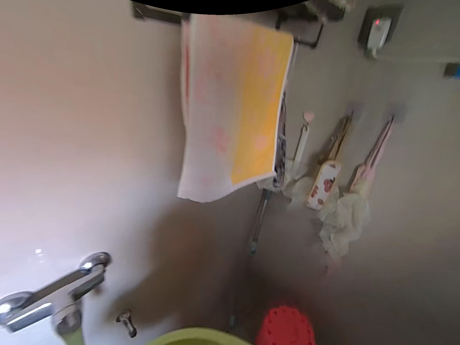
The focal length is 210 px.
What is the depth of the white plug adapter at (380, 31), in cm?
58.8
